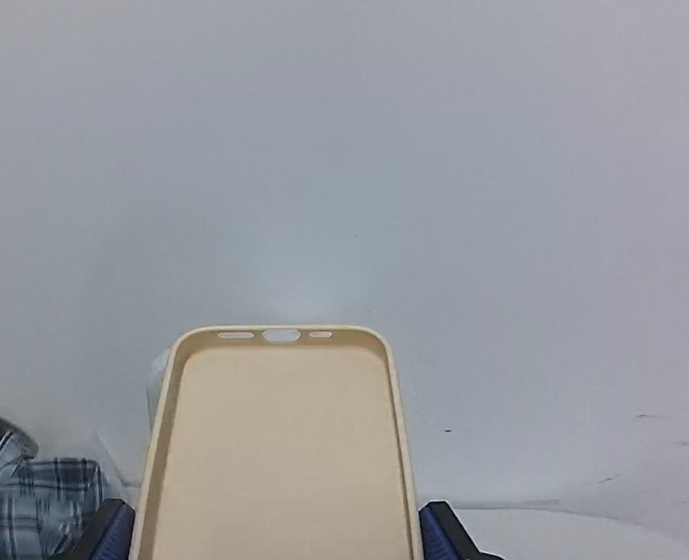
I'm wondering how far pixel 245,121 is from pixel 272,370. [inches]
14.1 in
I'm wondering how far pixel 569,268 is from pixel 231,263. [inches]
13.5 in
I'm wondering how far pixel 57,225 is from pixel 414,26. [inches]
17.0 in
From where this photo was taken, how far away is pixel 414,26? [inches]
16.6 in
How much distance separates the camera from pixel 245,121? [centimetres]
44.9 cm
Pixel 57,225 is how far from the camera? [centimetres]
47.4 cm
